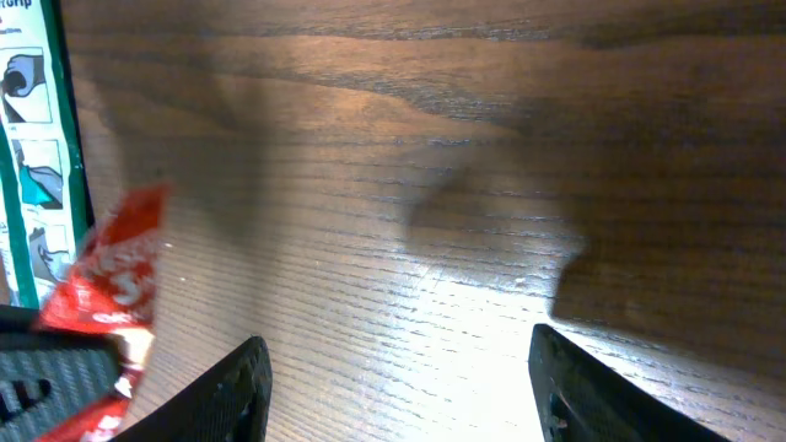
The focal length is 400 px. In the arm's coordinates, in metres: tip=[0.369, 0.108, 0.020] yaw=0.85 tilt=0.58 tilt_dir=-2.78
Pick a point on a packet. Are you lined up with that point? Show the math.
Packet: at (100, 305)
Going straight down, the gripper lands at: (441, 318)
Gap right in the picture ≈ -0.074 m
Gap up in the picture ≈ 0.010 m
Picture right, in the arm's axes = (cos(yaw), sin(yaw)) = (cos(0.85), sin(0.85)) = (0.660, 0.751)
Picture up, in the arm's axes = (-sin(yaw), cos(yaw)) = (-0.751, 0.660)
Move = gap right · picture right + gap up · picture up = -0.074 · (0.660, 0.751) + 0.010 · (-0.751, 0.660) = (-0.056, -0.049) m
Goal = tip + move = (0.369, 0.108) + (-0.056, -0.049) = (0.313, 0.059) m
Distance to move = √((-0.056)² + (-0.049)²) = 0.074 m
Lined up (within 0.02 m)? 0.074 ≥ 0.02, so no
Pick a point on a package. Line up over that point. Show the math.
Package: at (44, 215)
Going straight down, the gripper lands at: (441, 318)
Gap right in the picture ≈ -0.237 m
Gap up in the picture ≈ 0.014 m
Picture right, in the arm's axes = (cos(yaw), sin(yaw)) = (cos(0.85), sin(0.85)) = (0.660, 0.751)
Picture up, in the arm's axes = (-sin(yaw), cos(yaw)) = (-0.751, 0.660)
Move = gap right · picture right + gap up · picture up = -0.237 · (0.660, 0.751) + 0.014 · (-0.751, 0.660) = (-0.167, -0.169) m
Goal = tip + move = (0.369, 0.108) + (-0.167, -0.169) = (0.202, -0.061) m
Distance to move = √((-0.167)² + (-0.169)²) = 0.238 m
Lined up to begin with (within 0.02 m)? 0.238 ≥ 0.02, so no
